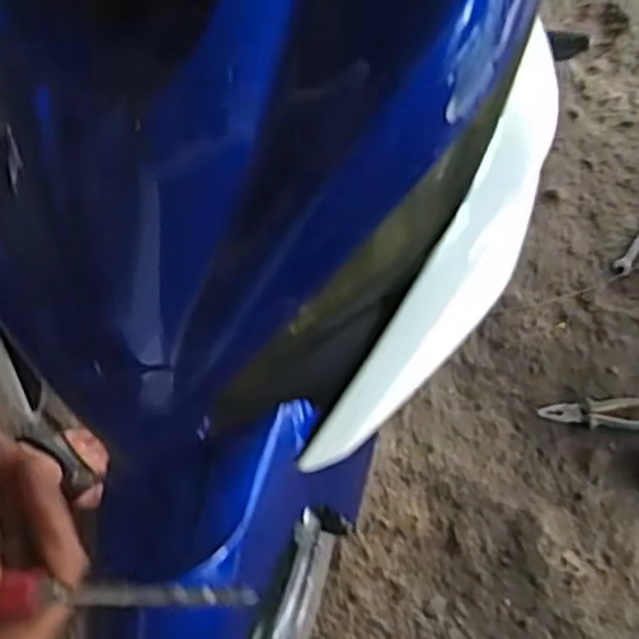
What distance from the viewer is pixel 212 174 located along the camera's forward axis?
36.6cm

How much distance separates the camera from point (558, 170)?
1170 millimetres

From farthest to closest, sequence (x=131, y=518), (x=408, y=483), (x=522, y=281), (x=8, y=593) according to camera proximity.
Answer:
(x=522, y=281)
(x=408, y=483)
(x=131, y=518)
(x=8, y=593)

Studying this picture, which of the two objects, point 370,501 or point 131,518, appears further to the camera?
point 370,501

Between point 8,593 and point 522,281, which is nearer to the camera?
point 8,593

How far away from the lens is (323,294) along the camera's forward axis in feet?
1.22

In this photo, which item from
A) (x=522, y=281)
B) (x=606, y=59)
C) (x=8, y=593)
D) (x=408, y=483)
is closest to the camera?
(x=8, y=593)

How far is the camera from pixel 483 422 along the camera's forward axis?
1.03m

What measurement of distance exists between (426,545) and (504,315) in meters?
0.36

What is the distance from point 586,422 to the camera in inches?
39.47

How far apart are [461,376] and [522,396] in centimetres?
9.2

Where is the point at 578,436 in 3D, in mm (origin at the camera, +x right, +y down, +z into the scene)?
(362, 163, 998)

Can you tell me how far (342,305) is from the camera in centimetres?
38.6

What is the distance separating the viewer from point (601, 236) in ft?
3.69

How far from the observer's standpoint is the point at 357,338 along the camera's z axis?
404 mm

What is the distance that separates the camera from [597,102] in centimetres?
122.4

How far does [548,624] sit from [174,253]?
779 mm

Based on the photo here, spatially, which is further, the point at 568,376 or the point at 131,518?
the point at 568,376

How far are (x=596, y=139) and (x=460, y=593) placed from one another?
759 millimetres

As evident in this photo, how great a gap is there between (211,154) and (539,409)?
78.8 cm

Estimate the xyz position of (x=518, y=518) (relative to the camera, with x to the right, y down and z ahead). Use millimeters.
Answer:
(269, 269, 967)

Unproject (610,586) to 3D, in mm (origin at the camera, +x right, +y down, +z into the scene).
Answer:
(380, 349, 930)

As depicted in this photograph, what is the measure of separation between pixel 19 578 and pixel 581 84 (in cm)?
121.0
